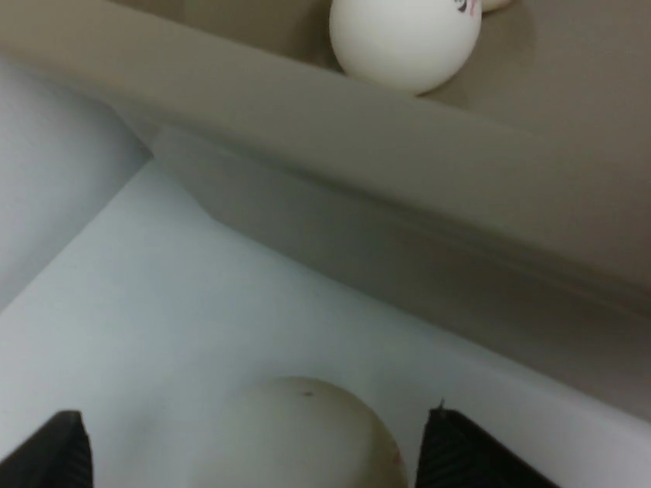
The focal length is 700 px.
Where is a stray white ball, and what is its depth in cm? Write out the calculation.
Position in the image: (401, 39)
Edges: (333, 47), (473, 47)
Apparent size = 473 - 333 = 140 px
Real size ≈ 3.7 cm
Depth = focal length × real size / apparent size = 700 × 3.7 / 140 = 18.5 cm
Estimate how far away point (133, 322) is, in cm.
18.0
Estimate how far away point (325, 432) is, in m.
0.109
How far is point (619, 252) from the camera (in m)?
0.067
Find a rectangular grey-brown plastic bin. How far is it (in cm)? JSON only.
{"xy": [508, 201], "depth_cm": 7.2}
